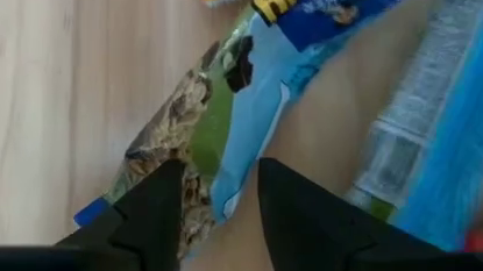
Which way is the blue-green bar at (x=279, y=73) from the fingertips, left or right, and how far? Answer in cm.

right by 1.3

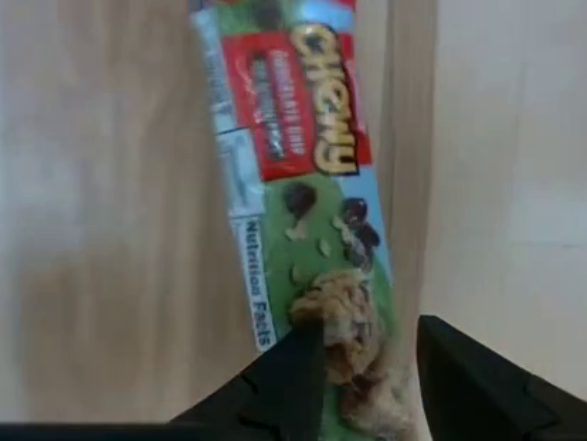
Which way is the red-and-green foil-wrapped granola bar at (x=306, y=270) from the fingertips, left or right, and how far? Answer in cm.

left by 1.6

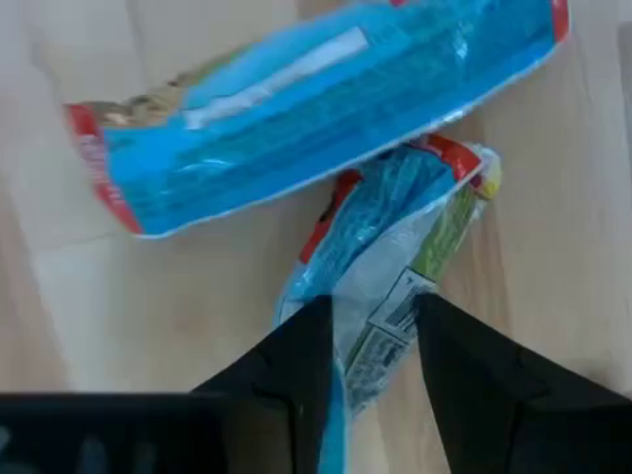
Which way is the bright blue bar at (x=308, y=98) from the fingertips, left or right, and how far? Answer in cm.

left by 1.7

